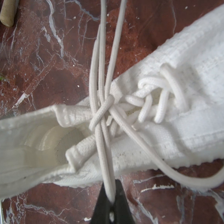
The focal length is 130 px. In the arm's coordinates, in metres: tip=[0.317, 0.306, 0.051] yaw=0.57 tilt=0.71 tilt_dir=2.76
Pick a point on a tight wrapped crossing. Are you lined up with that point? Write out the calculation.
Tight wrapped crossing: at (100, 114)
Where the gripper would land, going straight down: (116, 178)
Gap right in the picture ~ 0.006 m, ignoring height (the point only appears left of the landing spot because of the viewpoint)
Gap up in the picture ~ 0.048 m
Picture right, in the arm's axes = (cos(yaw), sin(yaw)) = (cos(0.57), sin(0.57)) = (0.842, 0.540)
Picture up, in the arm's axes = (-sin(yaw), cos(yaw)) = (-0.540, 0.842)
Move = gap right * picture right + gap up * picture up = 0.006 * (0.842, 0.540) + 0.048 * (-0.540, 0.842) = (-0.021, 0.044) m
Goal = tip + move = (0.317, 0.306) + (-0.021, 0.044) = (0.296, 0.350) m
Distance to move = sqrt((-0.021)**2 + 0.044**2) = 0.049 m
Lined up (within 0.02 m)? 0.049 >= 0.02, so no
